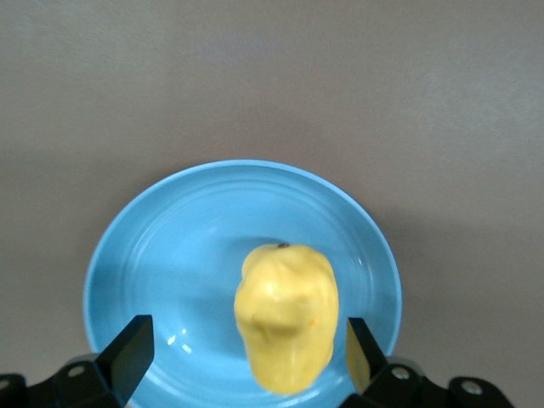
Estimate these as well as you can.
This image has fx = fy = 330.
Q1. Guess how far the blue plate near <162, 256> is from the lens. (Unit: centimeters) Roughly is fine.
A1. ~21 cm

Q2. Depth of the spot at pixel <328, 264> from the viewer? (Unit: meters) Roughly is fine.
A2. ~0.19 m

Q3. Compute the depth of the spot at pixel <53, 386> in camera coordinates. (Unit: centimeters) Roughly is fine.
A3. ~10 cm

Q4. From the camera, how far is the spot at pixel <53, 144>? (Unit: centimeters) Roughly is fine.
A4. ~20 cm

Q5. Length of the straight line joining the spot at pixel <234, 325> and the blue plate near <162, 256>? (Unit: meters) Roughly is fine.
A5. ~0.07 m

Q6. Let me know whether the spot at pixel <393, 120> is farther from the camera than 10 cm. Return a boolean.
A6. True

